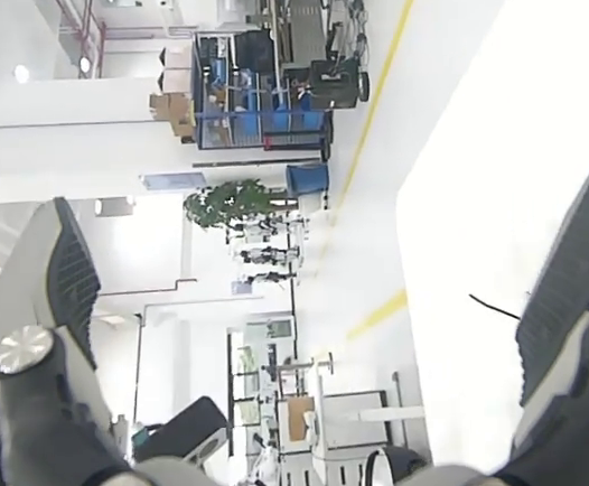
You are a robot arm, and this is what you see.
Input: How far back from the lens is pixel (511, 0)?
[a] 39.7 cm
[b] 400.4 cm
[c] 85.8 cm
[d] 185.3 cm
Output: [a]
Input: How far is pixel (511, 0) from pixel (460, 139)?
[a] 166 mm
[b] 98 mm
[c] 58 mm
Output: [a]
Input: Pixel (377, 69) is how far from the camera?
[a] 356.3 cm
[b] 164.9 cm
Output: [a]
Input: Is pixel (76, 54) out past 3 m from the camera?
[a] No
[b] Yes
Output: [b]
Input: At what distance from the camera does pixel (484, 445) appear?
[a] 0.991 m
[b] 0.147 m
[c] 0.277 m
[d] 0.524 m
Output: [d]
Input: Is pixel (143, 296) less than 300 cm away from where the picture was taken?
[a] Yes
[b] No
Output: [b]
